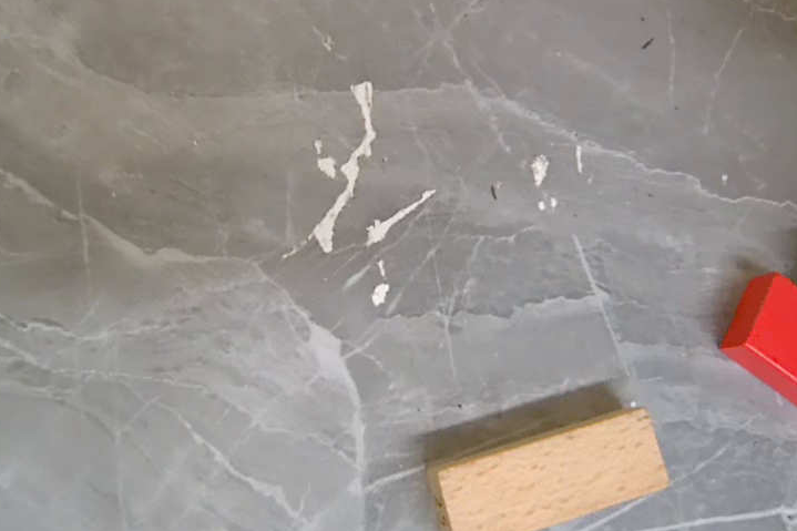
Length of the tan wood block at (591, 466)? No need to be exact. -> Around 76 mm.
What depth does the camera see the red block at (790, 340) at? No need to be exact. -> Around 255 mm.
